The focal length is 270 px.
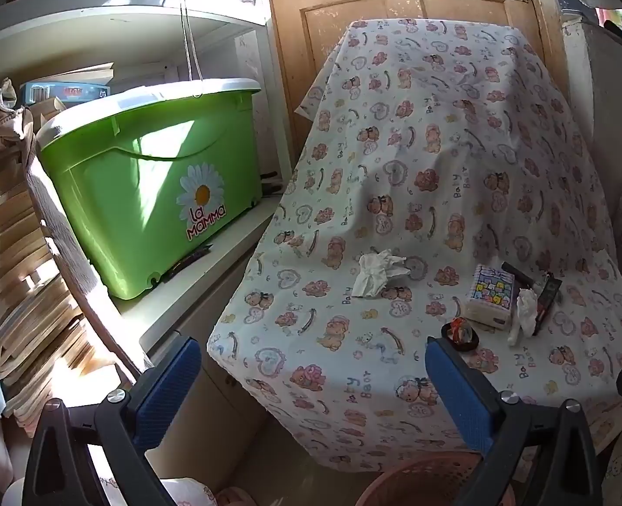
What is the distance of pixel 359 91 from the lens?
1.328 feet

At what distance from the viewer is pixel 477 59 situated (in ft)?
1.03

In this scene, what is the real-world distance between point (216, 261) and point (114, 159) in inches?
8.64

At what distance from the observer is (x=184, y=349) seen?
0.09 metres

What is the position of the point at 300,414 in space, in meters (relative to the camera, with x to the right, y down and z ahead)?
(-0.013, 0.195, 0.282)

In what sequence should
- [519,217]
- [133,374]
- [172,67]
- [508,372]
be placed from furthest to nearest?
[172,67]
[519,217]
[133,374]
[508,372]

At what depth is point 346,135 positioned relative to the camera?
417 millimetres

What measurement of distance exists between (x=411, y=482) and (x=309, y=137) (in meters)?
0.66

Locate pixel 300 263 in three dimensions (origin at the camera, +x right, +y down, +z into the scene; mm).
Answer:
(-14, 14, 372)

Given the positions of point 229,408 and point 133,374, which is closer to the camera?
point 133,374

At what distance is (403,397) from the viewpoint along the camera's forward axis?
191mm

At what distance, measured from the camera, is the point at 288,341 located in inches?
10.49

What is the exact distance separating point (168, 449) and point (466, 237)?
52.9 centimetres

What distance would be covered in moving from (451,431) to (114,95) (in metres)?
0.53

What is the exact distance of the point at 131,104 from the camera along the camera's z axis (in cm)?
23.5

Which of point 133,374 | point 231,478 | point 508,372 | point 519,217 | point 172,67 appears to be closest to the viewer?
point 508,372

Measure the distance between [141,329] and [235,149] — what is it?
358 millimetres

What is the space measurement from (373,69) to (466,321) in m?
0.43

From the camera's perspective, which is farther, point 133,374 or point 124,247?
point 124,247

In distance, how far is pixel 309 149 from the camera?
1.496 ft

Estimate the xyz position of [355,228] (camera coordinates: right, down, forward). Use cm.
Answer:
(5.9, -3.3, 35.2)

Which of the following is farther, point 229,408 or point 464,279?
point 229,408

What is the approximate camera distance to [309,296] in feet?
1.06
